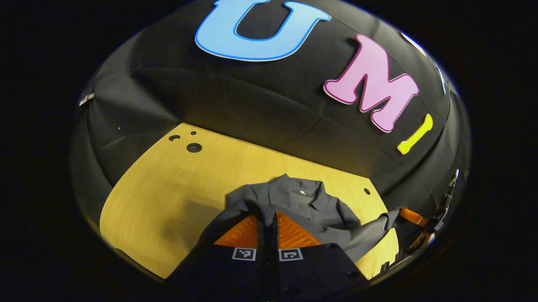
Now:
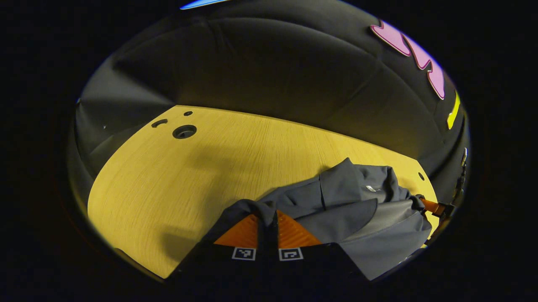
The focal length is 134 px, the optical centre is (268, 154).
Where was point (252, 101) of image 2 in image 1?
[237, 132]
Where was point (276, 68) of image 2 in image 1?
[253, 117]
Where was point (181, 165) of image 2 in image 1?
[196, 168]
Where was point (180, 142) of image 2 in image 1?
[192, 155]
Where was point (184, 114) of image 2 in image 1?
[191, 133]
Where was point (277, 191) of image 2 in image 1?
[245, 185]
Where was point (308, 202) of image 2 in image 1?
[259, 191]
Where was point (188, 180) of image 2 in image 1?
[202, 176]
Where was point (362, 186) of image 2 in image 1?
[296, 191]
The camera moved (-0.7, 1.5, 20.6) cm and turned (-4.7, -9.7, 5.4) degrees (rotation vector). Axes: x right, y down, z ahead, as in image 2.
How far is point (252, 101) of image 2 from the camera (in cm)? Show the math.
In image 1: (237, 132)
Lens distortion: too large to triangulate
Estimated depth ≈ 29.4 cm
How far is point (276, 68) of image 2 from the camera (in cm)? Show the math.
In image 1: (253, 117)
Lens distortion: too large to triangulate
Estimated depth ≈ 20.3 cm
